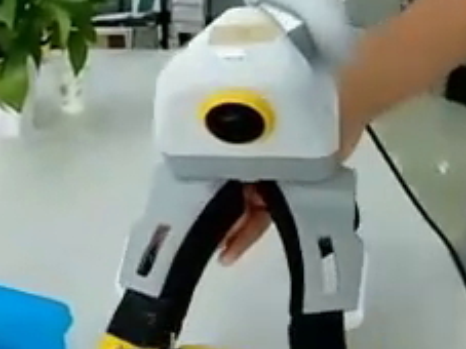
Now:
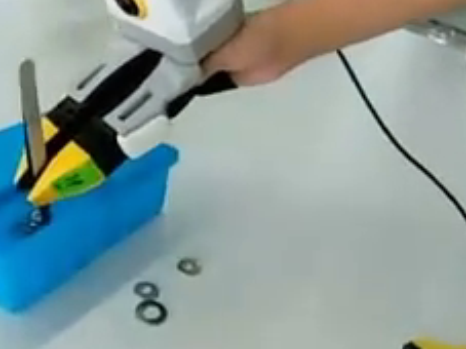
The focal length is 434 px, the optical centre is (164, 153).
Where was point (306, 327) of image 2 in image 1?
out of view
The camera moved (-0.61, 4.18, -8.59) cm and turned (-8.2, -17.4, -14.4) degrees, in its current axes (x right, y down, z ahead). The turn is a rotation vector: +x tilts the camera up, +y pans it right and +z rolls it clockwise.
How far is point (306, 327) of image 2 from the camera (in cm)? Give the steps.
Same point in image 1: out of view, so can't triangulate
Depth by eye: about 24.7 cm
